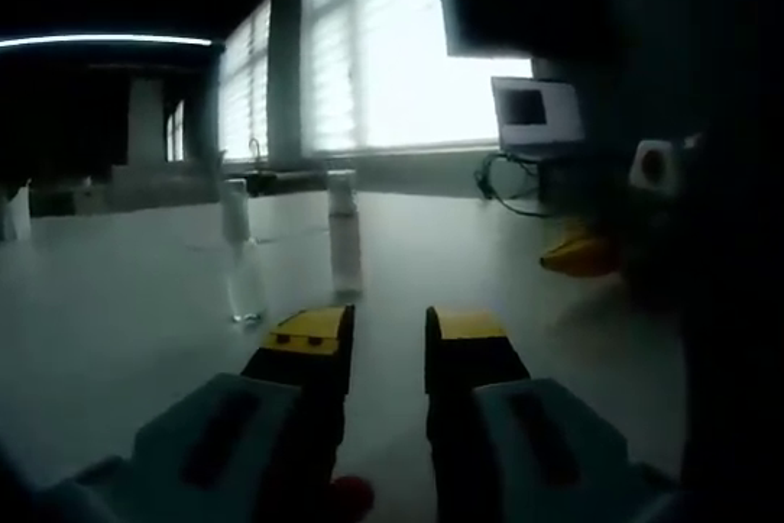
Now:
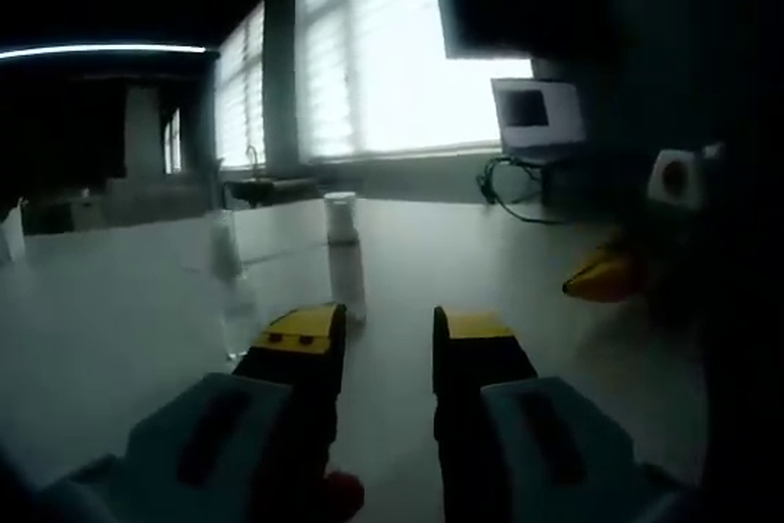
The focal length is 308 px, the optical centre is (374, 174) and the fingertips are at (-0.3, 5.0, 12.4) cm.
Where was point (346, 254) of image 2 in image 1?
[345, 225]
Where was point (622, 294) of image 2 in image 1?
[601, 271]
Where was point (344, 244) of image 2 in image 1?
[344, 215]
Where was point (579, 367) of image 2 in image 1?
[565, 346]
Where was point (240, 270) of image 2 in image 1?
[251, 236]
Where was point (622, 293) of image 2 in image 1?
[601, 270]
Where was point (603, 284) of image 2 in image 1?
[580, 259]
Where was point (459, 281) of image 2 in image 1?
[455, 274]
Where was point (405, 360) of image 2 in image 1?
[400, 349]
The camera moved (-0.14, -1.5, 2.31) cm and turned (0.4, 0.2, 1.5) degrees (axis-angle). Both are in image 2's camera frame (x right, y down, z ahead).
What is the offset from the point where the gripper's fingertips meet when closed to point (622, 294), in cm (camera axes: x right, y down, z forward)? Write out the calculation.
Same point in image 1: (601, 271)
Lens distortion: too large to triangulate
Estimated depth ≈ 14.8 cm
Right of the camera ≈ 17.2 cm
Down from the camera ≈ 8.3 cm
Offset = (right, down, depth) - fingertips = (17.2, 8.3, 14.8) - (-0.3, 5.0, 12.4) = (17.5, 3.3, 2.4) cm
If I closed now, would that point be between the fingertips? no
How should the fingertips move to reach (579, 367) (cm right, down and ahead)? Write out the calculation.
Same point in image 1: (565, 346)
Lens distortion: too large to triangulate
Estimated depth ≈ 14.5 cm
Right of the camera ≈ 14.2 cm
Down from the camera ≈ 13.3 cm
Offset = (right, down, depth) - fingertips = (14.2, 13.3, 14.5) - (-0.3, 5.0, 12.4) = (14.5, 8.3, 2.1) cm
If I closed now, would that point be between the fingertips? no
